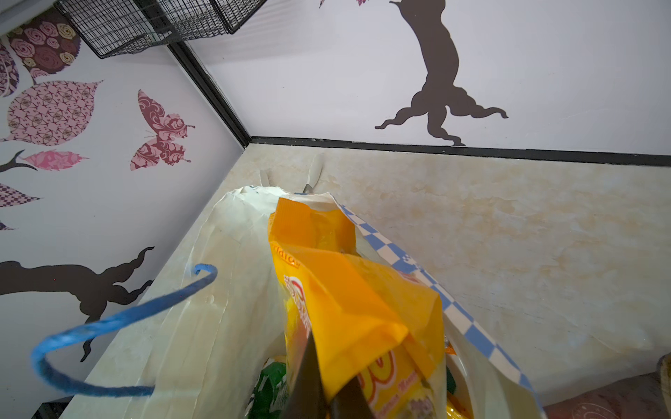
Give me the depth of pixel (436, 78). 43.9cm
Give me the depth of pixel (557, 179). 39.0cm
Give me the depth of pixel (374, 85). 49.6cm
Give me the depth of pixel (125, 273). 57.4cm
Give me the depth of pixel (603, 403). 23.1cm
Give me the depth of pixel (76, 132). 46.6cm
